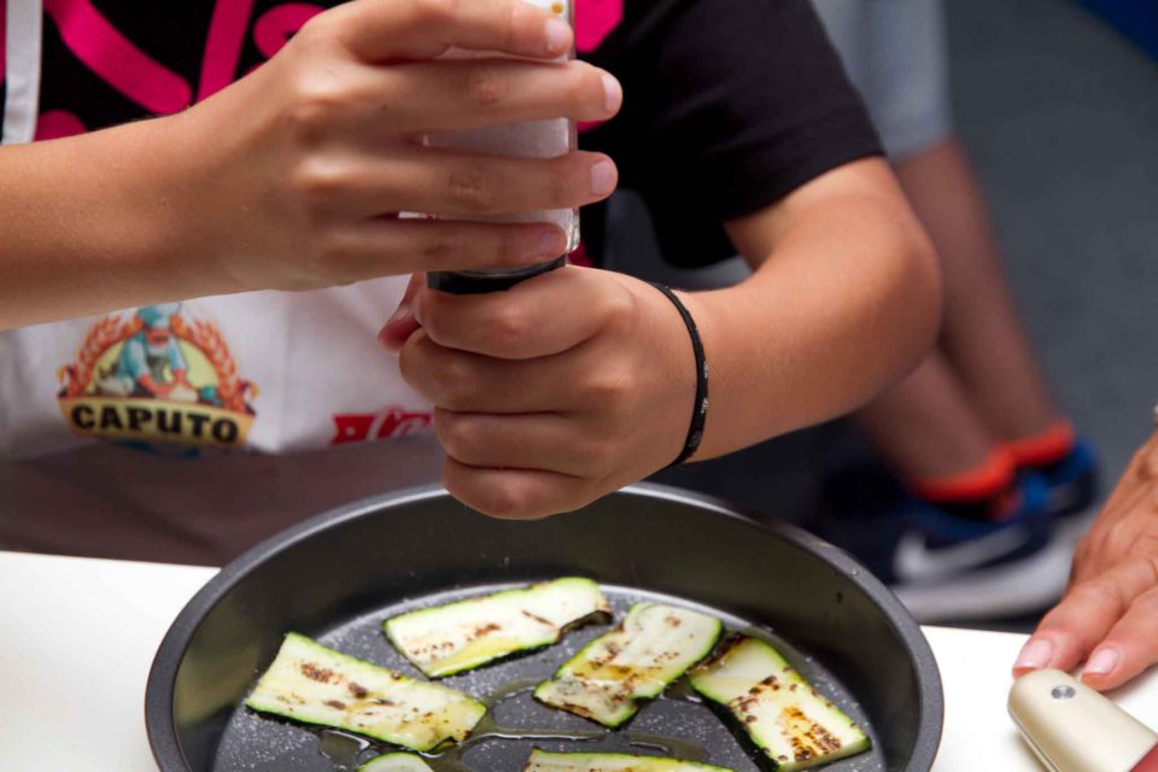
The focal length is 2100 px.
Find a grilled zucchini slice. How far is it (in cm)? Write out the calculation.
Location: (361, 699)
Endpoints: (264, 674), (474, 725)
Size in the image = √((474 - 264)² + (725 - 674)²) = 216 px
Physical size ≈ 8.4 cm
Depth = focal length × physical size / size in the image = 2100 × 8.4 / 216 = 81.7 cm
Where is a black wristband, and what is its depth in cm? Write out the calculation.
Location: (700, 380)
Endpoints: (666, 286), (692, 455)
Size in the image = √((692 - 666)² + (455 - 286)²) = 171 px
Physical size ≈ 6.9 cm
Depth = focal length × physical size / size in the image = 2100 × 6.9 / 171 = 84.7 cm
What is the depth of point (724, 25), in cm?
100.2
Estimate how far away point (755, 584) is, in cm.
86.8
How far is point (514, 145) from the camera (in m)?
0.72
